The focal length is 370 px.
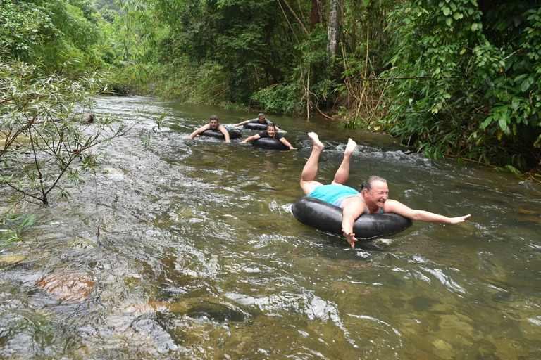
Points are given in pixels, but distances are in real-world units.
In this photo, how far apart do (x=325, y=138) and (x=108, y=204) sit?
743cm

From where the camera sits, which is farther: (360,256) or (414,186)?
(414,186)

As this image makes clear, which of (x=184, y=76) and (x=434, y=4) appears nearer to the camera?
(x=434, y=4)

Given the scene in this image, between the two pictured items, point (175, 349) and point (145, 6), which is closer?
point (175, 349)

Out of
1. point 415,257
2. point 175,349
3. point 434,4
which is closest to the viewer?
point 175,349

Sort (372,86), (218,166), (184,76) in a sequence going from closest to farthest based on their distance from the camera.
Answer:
1. (218,166)
2. (372,86)
3. (184,76)

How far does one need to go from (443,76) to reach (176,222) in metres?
5.75

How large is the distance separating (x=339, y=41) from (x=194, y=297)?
14605 millimetres

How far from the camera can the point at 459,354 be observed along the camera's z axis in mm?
2379

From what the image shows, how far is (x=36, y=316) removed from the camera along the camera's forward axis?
2.49 meters

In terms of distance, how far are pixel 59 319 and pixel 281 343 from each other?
1.49 meters

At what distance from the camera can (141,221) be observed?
4.30m

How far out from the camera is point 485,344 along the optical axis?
2.49 meters

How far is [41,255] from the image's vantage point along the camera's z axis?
3301mm

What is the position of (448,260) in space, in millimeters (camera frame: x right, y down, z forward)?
(1786, 810, 3707)

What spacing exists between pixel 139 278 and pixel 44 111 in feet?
6.13

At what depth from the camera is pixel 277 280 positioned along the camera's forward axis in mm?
3221

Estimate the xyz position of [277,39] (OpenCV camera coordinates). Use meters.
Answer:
(0.40, -7.68, 20.17)

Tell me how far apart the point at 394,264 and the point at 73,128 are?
3566 mm

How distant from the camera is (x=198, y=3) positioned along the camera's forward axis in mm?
18547

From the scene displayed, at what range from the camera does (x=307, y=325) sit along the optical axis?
264 cm

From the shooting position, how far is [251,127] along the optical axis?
39.1 ft

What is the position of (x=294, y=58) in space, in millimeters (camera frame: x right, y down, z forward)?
(1233, -6163, 18719)
